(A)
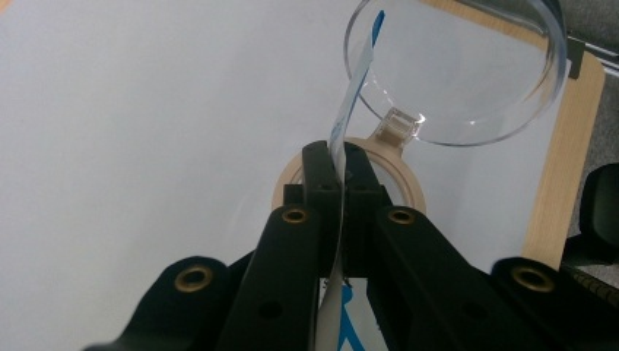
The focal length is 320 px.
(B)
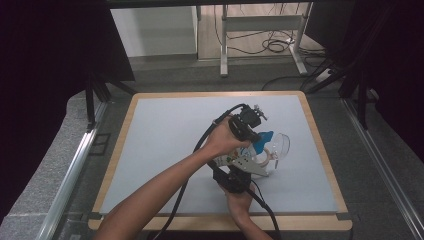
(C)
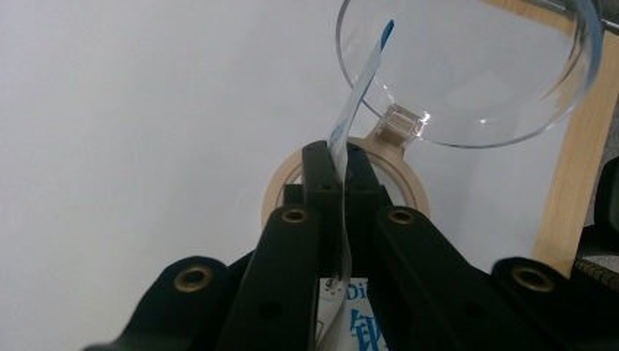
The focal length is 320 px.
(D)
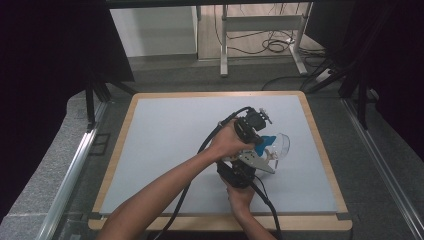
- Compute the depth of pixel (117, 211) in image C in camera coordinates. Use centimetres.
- around 24.1 centimeters
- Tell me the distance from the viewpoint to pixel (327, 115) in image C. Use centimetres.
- around 25.9 centimeters
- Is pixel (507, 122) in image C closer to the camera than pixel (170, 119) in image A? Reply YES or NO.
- YES
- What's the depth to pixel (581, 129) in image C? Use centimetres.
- around 27.1 centimeters
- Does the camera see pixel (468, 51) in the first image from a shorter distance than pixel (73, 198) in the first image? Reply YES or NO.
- NO
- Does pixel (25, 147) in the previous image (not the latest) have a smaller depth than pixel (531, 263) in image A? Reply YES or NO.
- NO
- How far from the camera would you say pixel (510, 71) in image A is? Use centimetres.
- around 29.3 centimeters
